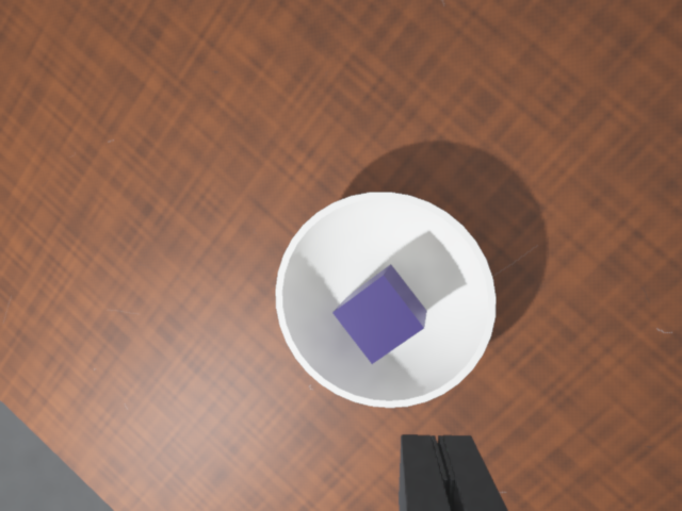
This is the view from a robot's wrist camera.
The axial distance from the jaws to the block is 108mm.
The distance from the fingertips to the spot at (x=504, y=214) is 150mm.
With the gripper as reference, the bowl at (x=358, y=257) sits to the left.
Compared with the jaws, the spot at (x=613, y=234) is off to the right.
The off-center distance of the block from the gripper centerline is 5mm to the left.
Along the tool axis, the bowl sits beyond the tool tip by 143mm.
The spot at (x=677, y=416) lies roughly 184mm from the fingertips.
